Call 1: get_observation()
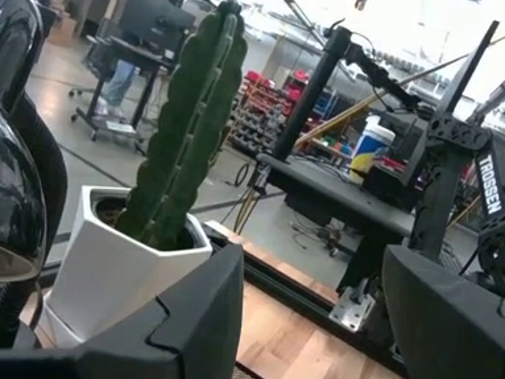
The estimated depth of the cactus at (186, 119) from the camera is 0.39 m.
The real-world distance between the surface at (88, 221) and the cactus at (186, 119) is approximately 0.12 m.
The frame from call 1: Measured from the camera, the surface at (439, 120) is 0.69 m away.
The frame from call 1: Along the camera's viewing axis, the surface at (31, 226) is 0.22 m out.
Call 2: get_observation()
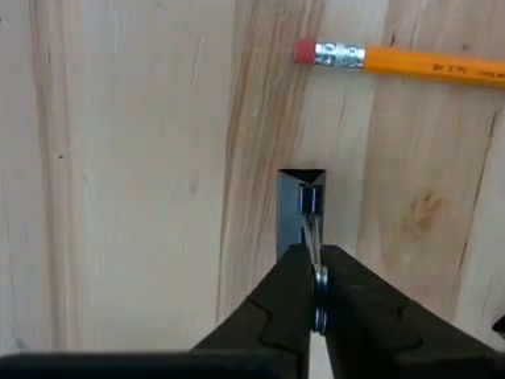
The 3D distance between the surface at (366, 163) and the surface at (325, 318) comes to 0.05 m.
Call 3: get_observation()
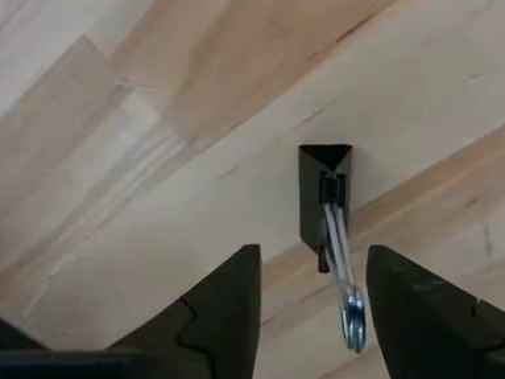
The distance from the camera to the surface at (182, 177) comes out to 0.10 m.
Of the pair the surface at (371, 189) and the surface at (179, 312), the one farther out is the surface at (371, 189).
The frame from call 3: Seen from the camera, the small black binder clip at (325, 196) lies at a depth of 0.09 m.
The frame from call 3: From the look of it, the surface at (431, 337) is 0.07 m from the camera.
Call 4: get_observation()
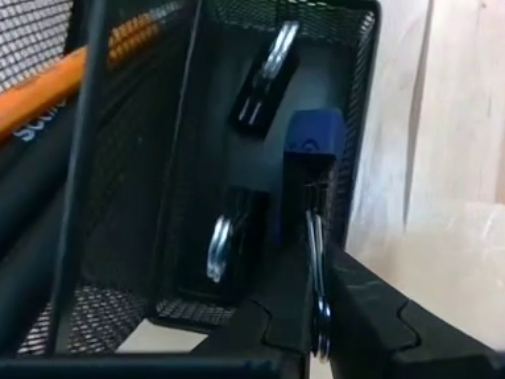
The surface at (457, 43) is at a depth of 0.13 m.
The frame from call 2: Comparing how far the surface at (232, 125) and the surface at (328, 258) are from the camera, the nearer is the surface at (328, 258).
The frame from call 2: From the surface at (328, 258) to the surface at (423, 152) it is 0.05 m.
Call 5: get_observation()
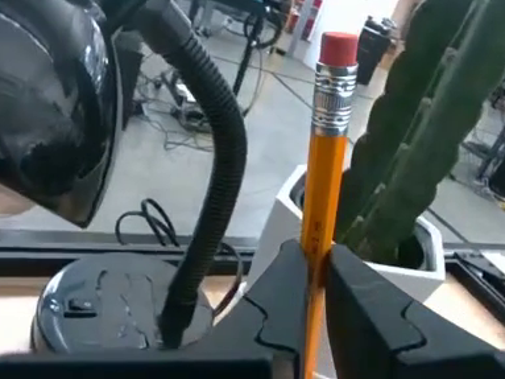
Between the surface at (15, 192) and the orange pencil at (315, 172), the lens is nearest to the orange pencil at (315, 172).
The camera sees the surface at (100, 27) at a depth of 0.18 m.
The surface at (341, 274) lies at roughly 0.08 m from the camera.
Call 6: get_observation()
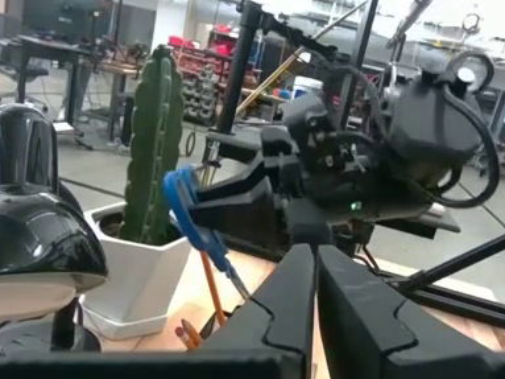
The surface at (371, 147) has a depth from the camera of 0.31 m.
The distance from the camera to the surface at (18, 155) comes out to 0.30 m.
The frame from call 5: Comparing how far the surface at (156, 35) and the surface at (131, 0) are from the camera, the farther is the surface at (156, 35).
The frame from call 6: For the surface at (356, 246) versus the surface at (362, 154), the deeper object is the surface at (356, 246).
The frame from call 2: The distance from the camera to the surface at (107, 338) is 0.14 m.
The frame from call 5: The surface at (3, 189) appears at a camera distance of 0.15 m.
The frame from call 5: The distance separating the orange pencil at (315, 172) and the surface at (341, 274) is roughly 0.02 m.
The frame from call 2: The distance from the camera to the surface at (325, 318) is 0.09 m.
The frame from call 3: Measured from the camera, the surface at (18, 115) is 0.10 m away.
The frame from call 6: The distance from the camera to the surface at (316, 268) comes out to 0.09 m.
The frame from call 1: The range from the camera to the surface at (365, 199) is 1.14 m.
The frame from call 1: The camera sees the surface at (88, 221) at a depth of 0.38 m.
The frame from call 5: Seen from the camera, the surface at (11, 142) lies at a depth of 0.14 m.
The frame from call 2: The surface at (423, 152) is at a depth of 0.12 m.
